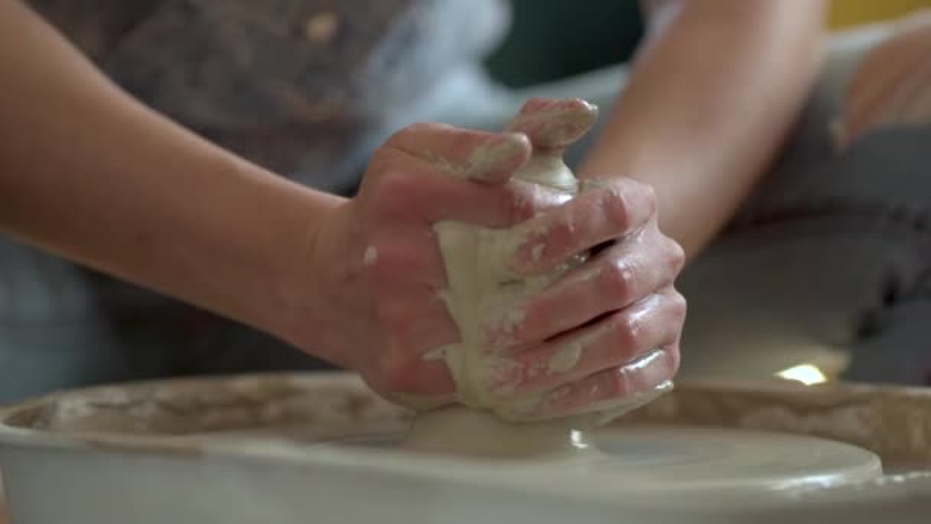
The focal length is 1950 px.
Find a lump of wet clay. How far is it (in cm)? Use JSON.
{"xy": [503, 293], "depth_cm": 88.9}
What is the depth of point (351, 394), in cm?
111.3
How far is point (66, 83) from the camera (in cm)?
110.3
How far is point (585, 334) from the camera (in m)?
0.899
